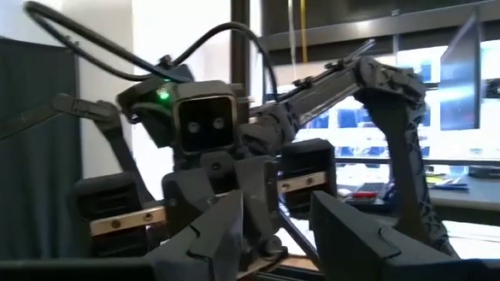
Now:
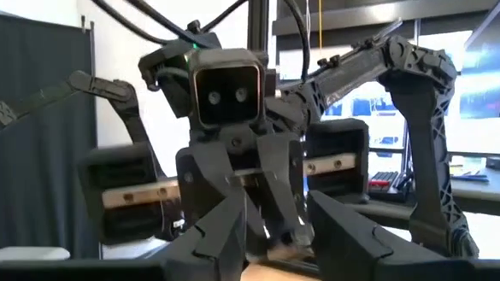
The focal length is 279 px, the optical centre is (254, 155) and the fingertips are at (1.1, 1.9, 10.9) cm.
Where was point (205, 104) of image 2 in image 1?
[185, 133]
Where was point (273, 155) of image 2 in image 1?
[249, 177]
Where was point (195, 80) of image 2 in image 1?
[175, 112]
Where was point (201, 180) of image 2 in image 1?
[184, 204]
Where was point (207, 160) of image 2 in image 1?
[189, 185]
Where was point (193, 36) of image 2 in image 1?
[165, 71]
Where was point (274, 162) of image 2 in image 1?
[251, 183]
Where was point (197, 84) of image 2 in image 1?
[178, 115]
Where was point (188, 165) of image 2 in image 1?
[172, 190]
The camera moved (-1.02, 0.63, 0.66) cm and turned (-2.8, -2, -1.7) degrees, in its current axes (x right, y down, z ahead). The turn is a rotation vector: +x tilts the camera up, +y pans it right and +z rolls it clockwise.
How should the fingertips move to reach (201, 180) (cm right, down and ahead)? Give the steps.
In image 1: (184, 204)
Lens distortion: small
Without the rotation = (184, 204) rotated by (2.8, 2, 1.7) degrees = (194, 188)
Disparity in y = 188 - 180 = 8 px, too small to triangulate
Estimated depth ≈ 14.0 cm
Right of the camera = (x - centre x) · depth / focal length = (201 - 254) · 14.0 / 279 = -2.7 cm
Down from the camera = (y - centre y) · depth / focal length = (180 - 155) · 14.0 / 279 = 1.3 cm
Offset = (right, down, depth) - fingertips = (-2.7, 1.3, 14.0) - (1.1, 1.9, 10.9) = (-3.8, -0.6, 3.1) cm
Between the fingers? no
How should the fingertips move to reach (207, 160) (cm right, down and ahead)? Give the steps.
In image 1: (189, 185)
Lens distortion: small
Without the rotation = (189, 185) rotated by (2.8, 2, 1.7) degrees = (199, 169)
Disparity in y = 169 - 160 = 9 px, too small to triangulate
Estimated depth ≈ 14.6 cm
Right of the camera = (x - centre x) · depth / focal length = (207 - 254) · 14.6 / 279 = -2.5 cm
Down from the camera = (y - centre y) · depth / focal length = (160 - 155) · 14.6 / 279 = 0.3 cm
Offset = (right, down, depth) - fingertips = (-2.5, 0.3, 14.6) - (1.1, 1.9, 10.9) = (-3.6, -1.6, 3.7) cm
Between the fingers? no
